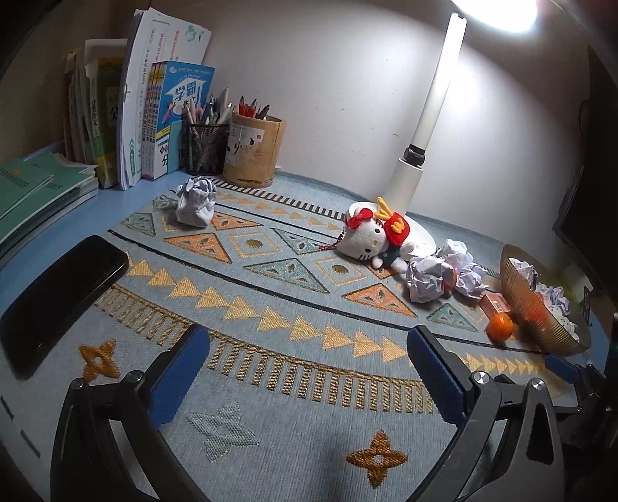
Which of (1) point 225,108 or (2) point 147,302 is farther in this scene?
(1) point 225,108

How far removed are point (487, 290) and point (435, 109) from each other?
311 millimetres

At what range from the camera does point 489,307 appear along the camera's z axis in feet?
0.846

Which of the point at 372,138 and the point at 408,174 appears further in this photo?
the point at 372,138

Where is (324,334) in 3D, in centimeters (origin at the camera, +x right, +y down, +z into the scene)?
(1.5, 6.3, 18.9)

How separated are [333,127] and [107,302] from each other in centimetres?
42.9

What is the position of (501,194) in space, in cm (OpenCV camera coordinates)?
(42.8, -13.9, 37.7)

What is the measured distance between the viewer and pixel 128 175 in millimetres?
290

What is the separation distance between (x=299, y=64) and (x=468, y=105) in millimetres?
329

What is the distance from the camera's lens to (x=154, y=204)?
0.912 feet

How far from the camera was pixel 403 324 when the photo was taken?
0.714 feet

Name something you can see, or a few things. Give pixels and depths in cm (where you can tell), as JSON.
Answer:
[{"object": "paper ball", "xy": [196, 201], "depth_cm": 23.6}, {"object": "black phone", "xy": [58, 293]}, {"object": "bowl", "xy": [525, 304]}, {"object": "plush", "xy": [370, 238], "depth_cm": 26.6}, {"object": "mat", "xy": [270, 424], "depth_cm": 11.9}]

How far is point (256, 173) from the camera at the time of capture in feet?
1.221

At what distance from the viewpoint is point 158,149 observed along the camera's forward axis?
1.024 feet

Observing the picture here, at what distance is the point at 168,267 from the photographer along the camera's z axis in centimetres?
20.0

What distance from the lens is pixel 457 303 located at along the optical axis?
269mm

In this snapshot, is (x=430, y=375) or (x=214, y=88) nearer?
(x=430, y=375)

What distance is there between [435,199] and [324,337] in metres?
0.389
